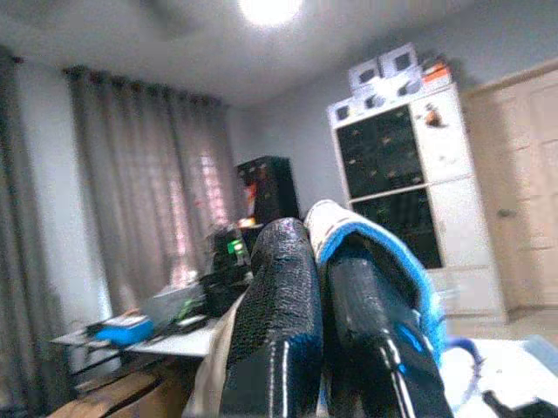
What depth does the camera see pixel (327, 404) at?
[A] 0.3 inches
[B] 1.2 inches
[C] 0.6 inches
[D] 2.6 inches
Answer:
D
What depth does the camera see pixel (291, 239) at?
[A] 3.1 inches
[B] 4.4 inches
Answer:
A
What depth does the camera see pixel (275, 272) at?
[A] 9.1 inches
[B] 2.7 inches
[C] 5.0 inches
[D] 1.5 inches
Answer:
B
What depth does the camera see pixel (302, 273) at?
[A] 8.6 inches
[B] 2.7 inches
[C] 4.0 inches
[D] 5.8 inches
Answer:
B
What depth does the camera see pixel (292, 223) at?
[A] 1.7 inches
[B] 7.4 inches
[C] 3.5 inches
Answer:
C
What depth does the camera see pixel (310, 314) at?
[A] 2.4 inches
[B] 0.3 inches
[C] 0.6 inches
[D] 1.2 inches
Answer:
A
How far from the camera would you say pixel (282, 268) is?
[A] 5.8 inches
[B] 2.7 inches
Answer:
B
